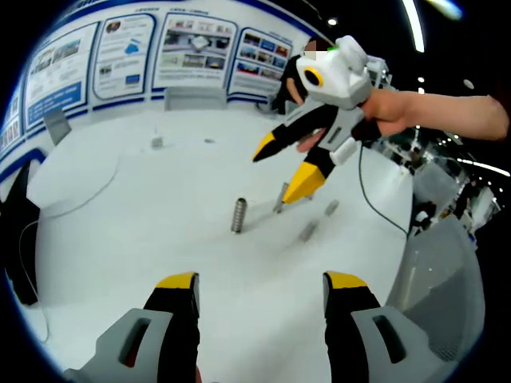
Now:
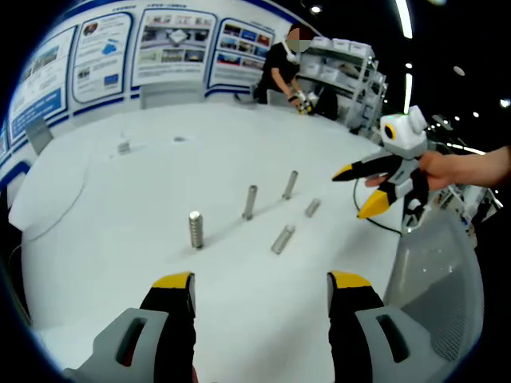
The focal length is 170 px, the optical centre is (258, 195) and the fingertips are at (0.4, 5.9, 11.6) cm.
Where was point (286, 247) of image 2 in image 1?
[310, 238]
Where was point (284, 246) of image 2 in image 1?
[308, 240]
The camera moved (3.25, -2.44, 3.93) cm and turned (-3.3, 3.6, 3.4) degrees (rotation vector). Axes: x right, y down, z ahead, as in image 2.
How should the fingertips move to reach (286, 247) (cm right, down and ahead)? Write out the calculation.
In image 1: (310, 238)
Lens distortion: small
Without the rotation = (310, 238) rotated by (3.3, -3.6, -3.4) degrees = (300, 224)
Shift in y = 224 - 247 = -23 px
Pixels from centre = 224 - 195 = 29 px
Depth = (focal length * move down - pixels from centre * move ahead) / shift = (170 * (-2.44) - 29 * 3.93) / (-23) = (-414.8 - 113.97) / (-23) = -528.77 / (-23) = 23.0 cm
Right of the camera: about 4.0 cm
Down from the camera: about 7.4 cm
From the fingertips = (right, down, depth) - fingertips = (4.0, 7.4, 23.0) - (0.4, 5.9, 11.6) = (3.6, 1.5, 11.4) cm
Between the fingers? no
